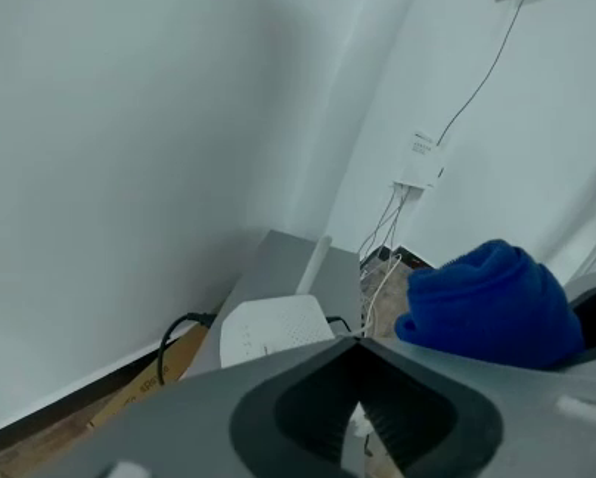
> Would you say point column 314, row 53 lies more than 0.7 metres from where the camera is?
no
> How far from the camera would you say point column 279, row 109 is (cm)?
40.3 centimetres
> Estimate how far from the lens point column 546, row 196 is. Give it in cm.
52.5 centimetres
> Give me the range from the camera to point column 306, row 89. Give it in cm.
40.5 centimetres
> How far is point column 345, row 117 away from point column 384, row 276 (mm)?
848 millimetres
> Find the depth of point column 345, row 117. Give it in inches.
17.1 inches
